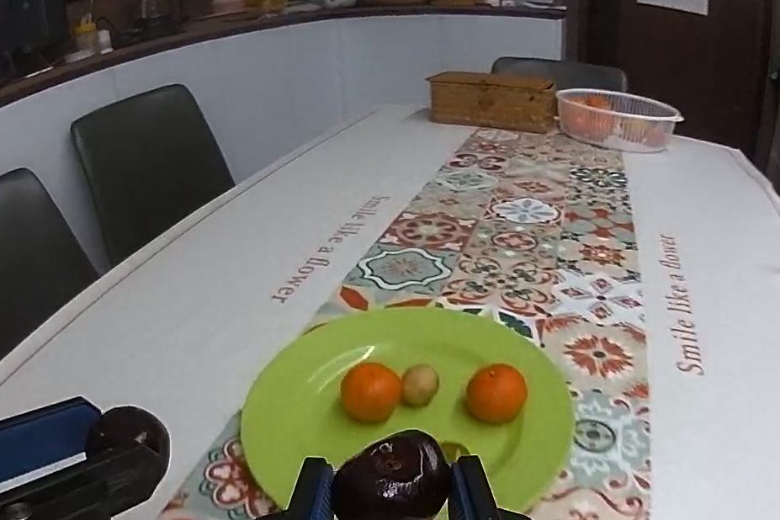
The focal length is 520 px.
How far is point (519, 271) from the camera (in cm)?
51.6
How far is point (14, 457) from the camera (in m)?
0.126
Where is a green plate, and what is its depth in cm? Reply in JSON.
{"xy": [292, 412], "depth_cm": 35.4}
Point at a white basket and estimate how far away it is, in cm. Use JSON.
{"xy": [634, 124], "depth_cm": 83.1}
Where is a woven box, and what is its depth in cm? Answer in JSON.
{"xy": [498, 101], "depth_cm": 96.4}
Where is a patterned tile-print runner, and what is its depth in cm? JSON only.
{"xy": [521, 234], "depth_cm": 58.7}
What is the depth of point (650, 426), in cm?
33.6
